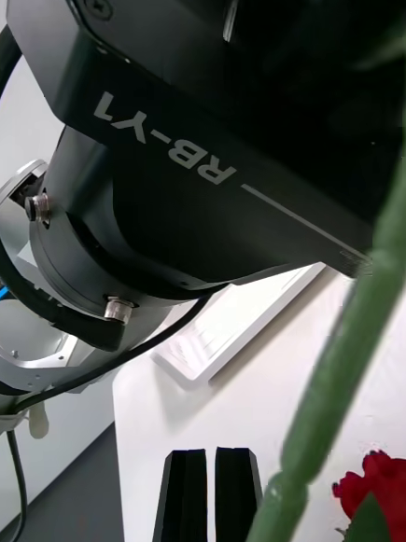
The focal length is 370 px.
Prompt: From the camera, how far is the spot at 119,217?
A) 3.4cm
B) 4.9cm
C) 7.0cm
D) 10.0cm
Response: D)

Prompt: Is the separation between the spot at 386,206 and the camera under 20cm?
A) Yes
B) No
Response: A)

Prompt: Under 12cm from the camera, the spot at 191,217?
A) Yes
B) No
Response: A)

